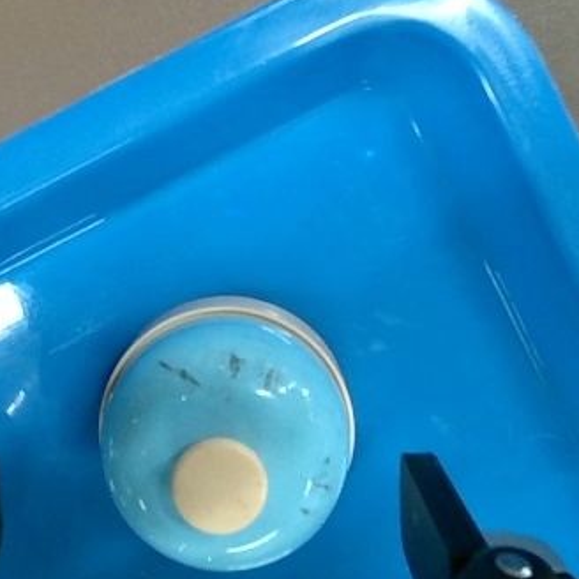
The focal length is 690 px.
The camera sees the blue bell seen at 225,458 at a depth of 5.7 in.
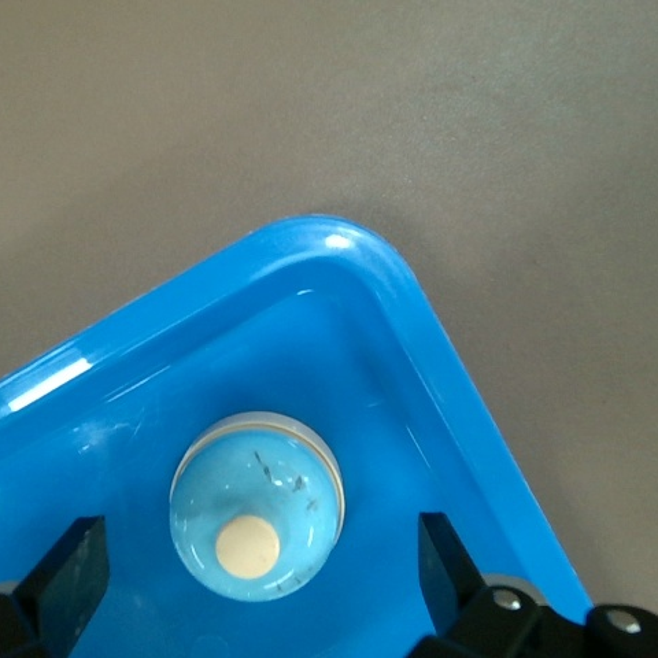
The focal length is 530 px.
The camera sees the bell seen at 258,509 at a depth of 6.6 in.
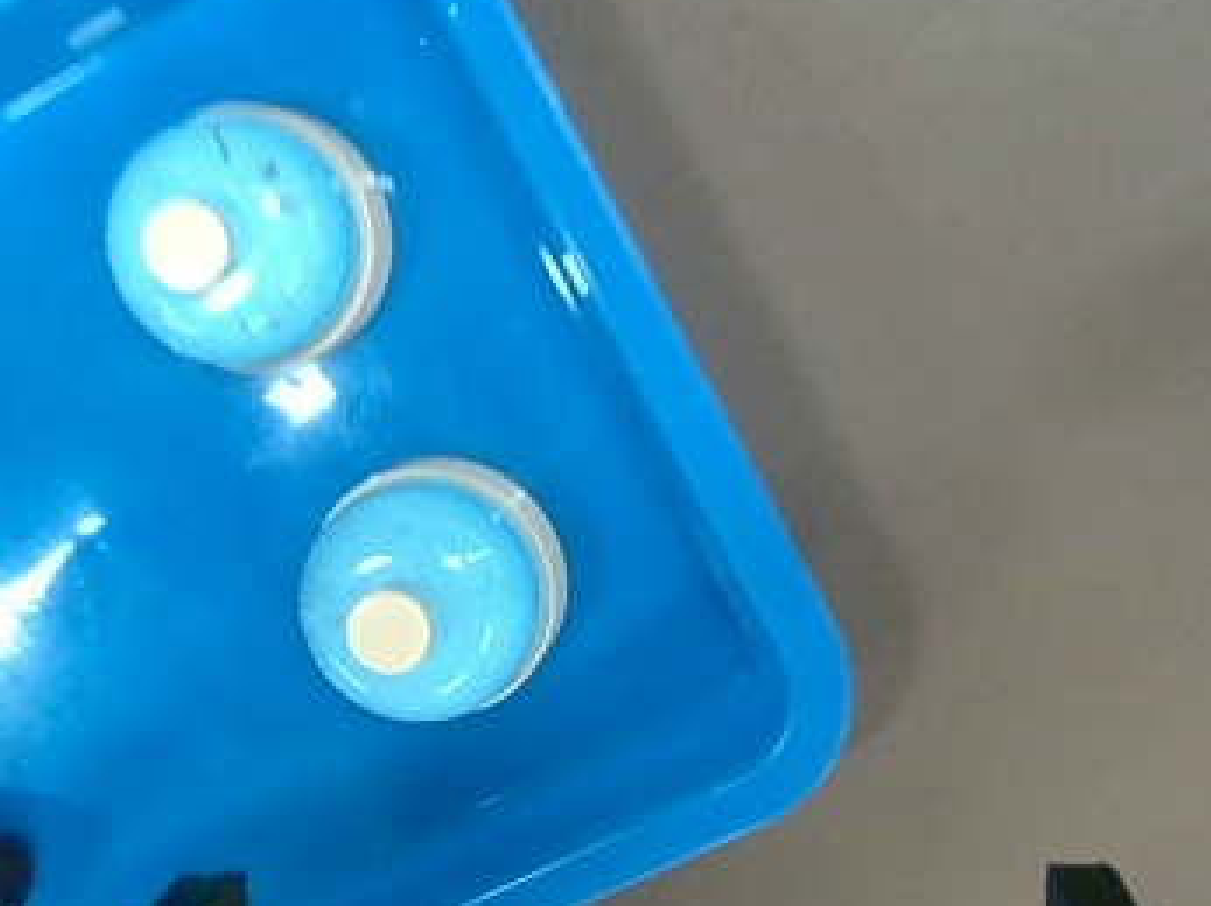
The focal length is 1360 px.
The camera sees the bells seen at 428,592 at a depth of 12.3 in.
